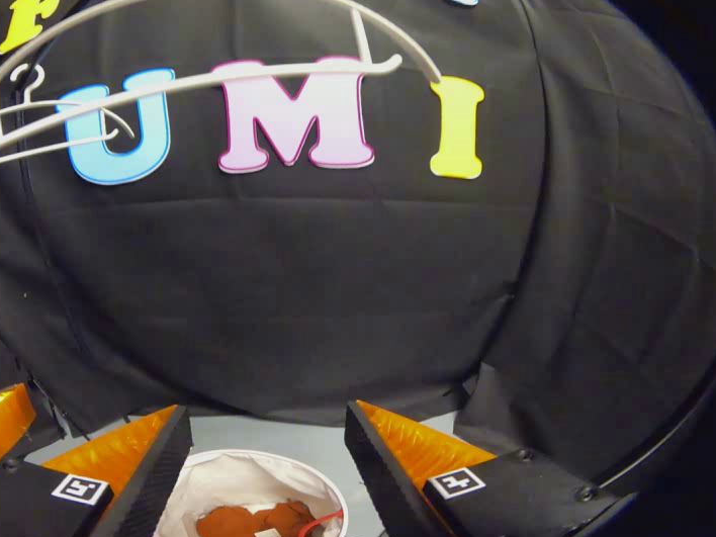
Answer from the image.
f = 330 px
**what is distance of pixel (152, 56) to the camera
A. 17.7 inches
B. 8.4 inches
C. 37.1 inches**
A

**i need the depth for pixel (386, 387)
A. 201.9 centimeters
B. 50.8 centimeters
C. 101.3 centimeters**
C

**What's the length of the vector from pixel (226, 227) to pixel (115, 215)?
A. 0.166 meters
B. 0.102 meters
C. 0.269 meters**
C

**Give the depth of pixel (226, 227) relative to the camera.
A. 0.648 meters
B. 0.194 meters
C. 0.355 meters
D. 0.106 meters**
A

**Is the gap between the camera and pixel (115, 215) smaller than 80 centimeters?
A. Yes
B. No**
A

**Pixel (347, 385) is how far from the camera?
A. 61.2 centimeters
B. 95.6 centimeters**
B

